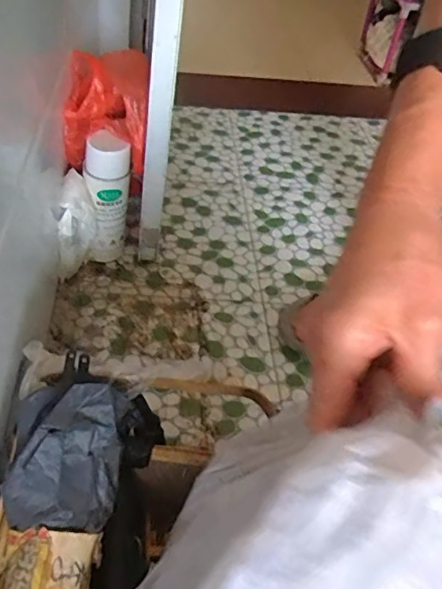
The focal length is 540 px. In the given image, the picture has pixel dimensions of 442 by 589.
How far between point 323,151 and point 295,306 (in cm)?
50.9

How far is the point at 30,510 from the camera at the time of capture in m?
0.41

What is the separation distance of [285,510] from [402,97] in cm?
21.5

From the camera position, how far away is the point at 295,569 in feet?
0.71

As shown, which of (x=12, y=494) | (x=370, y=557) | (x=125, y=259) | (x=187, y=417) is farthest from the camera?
(x=125, y=259)

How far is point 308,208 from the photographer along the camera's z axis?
1.02 m

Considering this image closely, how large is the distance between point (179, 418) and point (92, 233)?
290 millimetres

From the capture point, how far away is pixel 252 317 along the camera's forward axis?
2.636ft

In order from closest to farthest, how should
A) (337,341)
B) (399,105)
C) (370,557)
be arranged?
(370,557)
(337,341)
(399,105)

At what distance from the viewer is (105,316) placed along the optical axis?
0.76 m

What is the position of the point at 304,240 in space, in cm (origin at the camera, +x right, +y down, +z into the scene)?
(14.1, -9.6, 94.8)

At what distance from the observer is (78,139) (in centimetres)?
71.2

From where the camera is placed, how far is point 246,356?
75.0cm

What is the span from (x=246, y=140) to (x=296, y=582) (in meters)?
1.06

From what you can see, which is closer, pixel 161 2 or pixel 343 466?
pixel 343 466

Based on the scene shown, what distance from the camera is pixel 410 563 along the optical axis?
21.0 centimetres

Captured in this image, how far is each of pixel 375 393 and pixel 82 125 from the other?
58.6 cm

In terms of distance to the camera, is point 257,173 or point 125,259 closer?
point 125,259

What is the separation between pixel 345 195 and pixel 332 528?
0.92 meters

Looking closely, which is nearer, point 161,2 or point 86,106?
point 161,2

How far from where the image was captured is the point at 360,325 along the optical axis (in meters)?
0.27

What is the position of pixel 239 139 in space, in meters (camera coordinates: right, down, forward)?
(0.040, -0.343, 1.177)

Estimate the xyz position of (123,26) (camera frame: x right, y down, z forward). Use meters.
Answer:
(-0.215, -0.599, 1.135)
